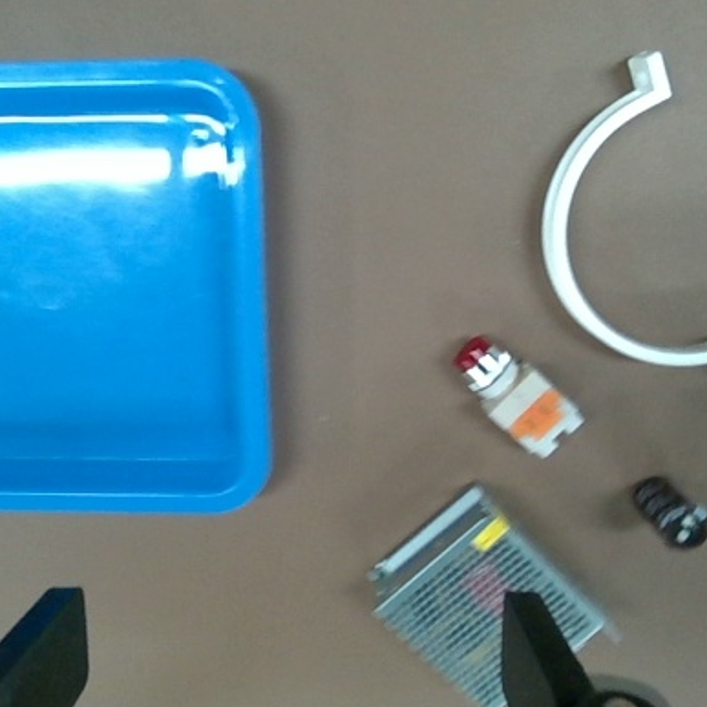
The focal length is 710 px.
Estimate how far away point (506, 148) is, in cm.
41.1
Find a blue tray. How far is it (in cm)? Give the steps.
Position in the image: (10, 313)
Opposite edges: (9, 64), (9, 508)
Size in the image = 508 - 64 = 444 px
Physical size: about 26.4 cm
Depth = focal length * physical size / size in the image = 710 * 26.4 / 444 = 42.2 cm
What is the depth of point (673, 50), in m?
0.40
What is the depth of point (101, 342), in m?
0.45
